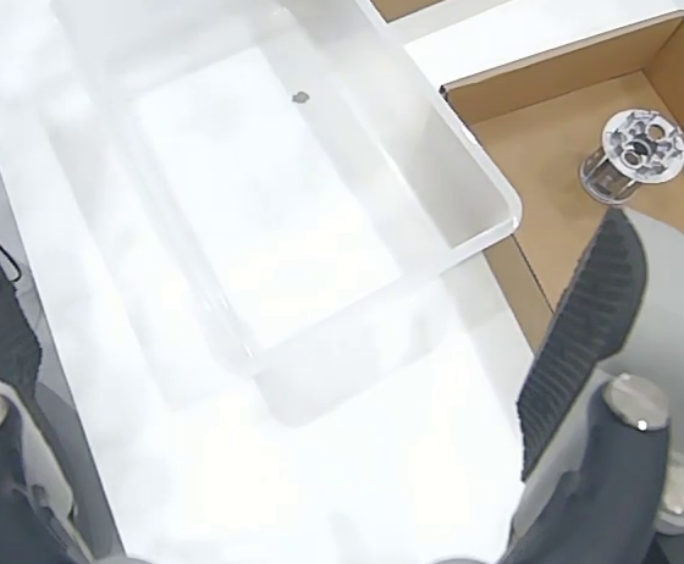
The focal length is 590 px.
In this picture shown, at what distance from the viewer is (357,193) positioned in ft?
1.46

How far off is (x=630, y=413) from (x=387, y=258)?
0.36 meters

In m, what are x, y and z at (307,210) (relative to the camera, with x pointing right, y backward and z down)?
(-0.028, -0.438, -0.050)

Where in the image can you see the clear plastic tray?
(484,195)

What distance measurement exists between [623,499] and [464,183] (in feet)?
1.10

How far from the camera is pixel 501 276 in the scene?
0.42 metres

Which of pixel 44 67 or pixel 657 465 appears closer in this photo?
pixel 657 465

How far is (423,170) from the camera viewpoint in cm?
44.0

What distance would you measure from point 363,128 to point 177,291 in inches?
7.39

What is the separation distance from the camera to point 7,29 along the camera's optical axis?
18.06 inches

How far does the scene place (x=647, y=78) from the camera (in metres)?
0.48

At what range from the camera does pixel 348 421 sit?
0.41 metres

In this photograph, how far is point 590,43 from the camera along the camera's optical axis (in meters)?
0.42

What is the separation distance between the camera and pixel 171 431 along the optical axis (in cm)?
39.8

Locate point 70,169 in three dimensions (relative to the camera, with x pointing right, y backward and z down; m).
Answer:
(-0.210, -0.433, -0.082)

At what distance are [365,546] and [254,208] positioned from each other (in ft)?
0.77

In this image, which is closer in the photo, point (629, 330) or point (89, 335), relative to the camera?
point (629, 330)
